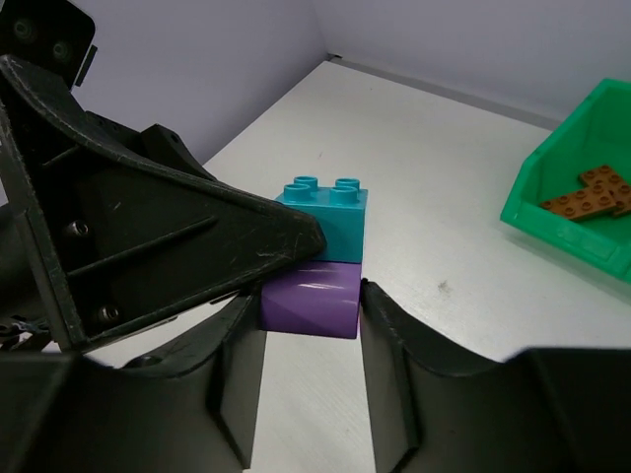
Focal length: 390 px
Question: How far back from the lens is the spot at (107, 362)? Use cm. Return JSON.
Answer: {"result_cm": 52.1}

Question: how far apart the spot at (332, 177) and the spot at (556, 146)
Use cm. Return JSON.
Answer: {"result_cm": 28.7}

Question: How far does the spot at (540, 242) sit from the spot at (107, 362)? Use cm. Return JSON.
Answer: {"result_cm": 55.8}

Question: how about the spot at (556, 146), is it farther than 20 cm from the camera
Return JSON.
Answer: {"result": true}

